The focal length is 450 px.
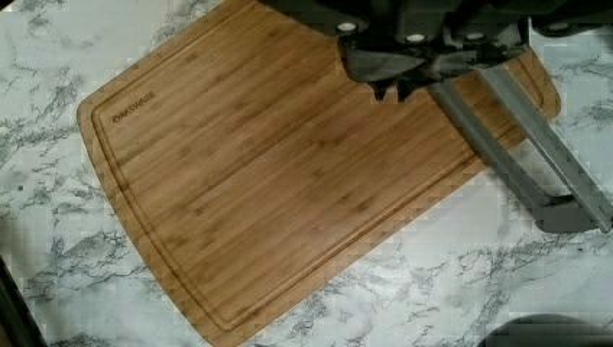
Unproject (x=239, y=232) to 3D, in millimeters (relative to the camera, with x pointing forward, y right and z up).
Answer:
(431, -71, -61)

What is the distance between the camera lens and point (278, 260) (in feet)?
1.384

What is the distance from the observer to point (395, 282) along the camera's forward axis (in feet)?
1.387

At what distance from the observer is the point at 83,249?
46.1 cm

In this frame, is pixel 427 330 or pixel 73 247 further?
pixel 73 247

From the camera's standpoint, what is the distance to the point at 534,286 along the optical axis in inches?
16.16

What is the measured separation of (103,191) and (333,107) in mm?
256

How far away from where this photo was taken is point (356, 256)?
1.359 feet

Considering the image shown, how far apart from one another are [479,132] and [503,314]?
16.8cm

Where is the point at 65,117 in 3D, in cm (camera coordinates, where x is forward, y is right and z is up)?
(48.5, -26.8, 5.6)

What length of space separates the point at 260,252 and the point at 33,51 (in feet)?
1.136

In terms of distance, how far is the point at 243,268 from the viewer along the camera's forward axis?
1.395 feet

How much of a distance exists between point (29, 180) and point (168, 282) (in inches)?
7.73

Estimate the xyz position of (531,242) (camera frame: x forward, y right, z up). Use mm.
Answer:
(417, 203, -68)

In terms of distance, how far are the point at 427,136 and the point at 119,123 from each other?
31.2cm

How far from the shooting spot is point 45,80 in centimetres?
49.4

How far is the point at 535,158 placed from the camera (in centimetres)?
43.1

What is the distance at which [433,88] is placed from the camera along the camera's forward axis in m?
0.424

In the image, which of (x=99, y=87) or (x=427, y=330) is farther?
(x=99, y=87)

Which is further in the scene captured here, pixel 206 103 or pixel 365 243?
pixel 206 103

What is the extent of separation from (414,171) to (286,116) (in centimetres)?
13.5
